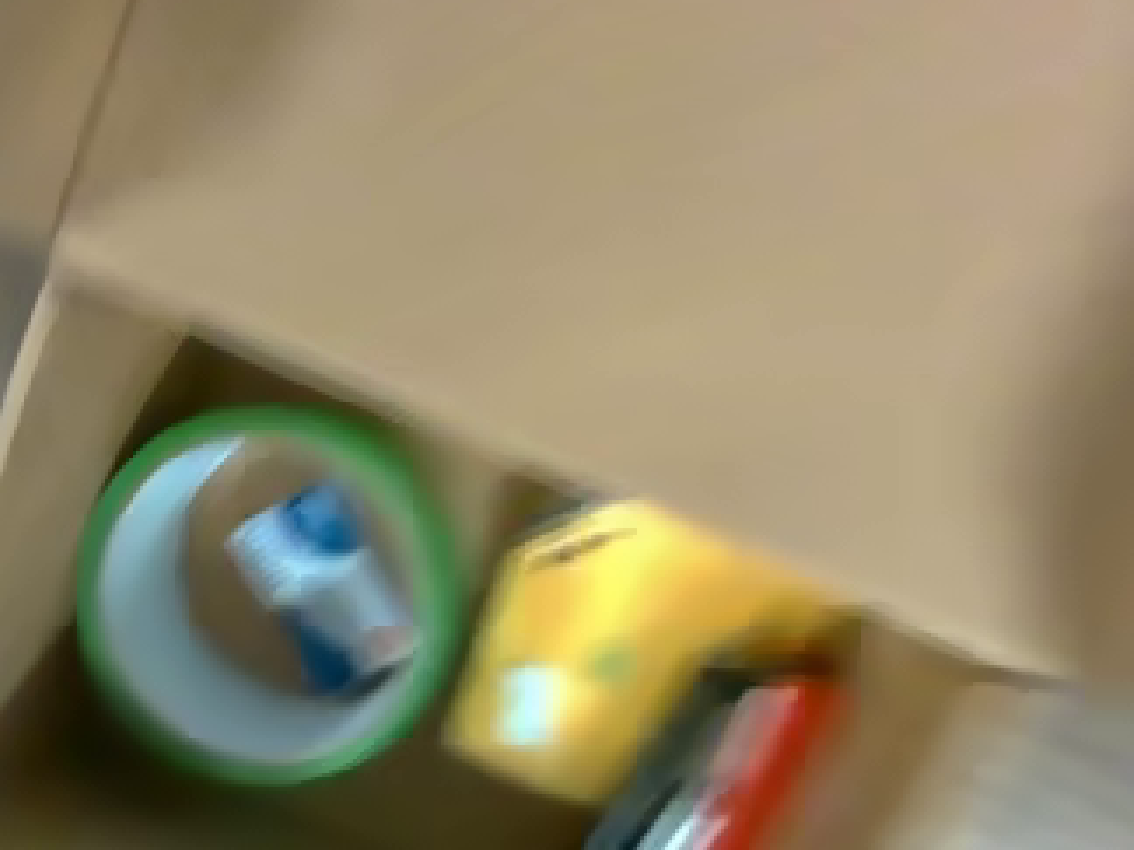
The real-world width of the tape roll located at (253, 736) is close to 94 millimeters.
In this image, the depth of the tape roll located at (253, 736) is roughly 288 millimeters.
